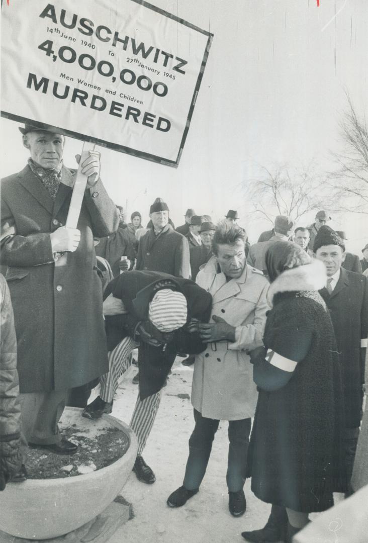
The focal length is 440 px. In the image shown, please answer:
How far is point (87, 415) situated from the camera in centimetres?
253

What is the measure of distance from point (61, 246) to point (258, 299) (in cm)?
107

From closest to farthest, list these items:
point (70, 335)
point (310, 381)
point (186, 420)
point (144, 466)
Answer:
point (310, 381), point (70, 335), point (144, 466), point (186, 420)

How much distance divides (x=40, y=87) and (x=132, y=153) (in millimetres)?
513

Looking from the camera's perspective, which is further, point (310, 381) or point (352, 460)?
point (352, 460)

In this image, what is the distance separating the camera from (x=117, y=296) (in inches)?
96.4

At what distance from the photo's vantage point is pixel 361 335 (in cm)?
256

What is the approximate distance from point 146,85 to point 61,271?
1013 millimetres

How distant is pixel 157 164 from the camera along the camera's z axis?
7.54ft

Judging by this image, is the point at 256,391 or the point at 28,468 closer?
the point at 28,468

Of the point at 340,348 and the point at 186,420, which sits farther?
the point at 186,420

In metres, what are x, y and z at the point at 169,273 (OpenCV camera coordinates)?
(-0.09, 0.01, 2.70)

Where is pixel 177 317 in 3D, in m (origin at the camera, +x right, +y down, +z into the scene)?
(-0.03, 0.23, 2.28)

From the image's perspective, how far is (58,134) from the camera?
6.87 feet

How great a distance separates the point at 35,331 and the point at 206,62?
1615 millimetres

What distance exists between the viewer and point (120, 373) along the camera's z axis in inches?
101

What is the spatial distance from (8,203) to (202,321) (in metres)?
1.14

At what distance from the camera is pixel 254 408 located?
245 cm

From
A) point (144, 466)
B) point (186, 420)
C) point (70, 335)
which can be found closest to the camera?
point (70, 335)

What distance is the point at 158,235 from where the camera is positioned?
2629 mm

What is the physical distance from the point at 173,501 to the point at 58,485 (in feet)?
2.70

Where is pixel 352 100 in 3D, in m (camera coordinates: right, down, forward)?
(0.96, -0.97, 2.50)

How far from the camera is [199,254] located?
11.7 feet
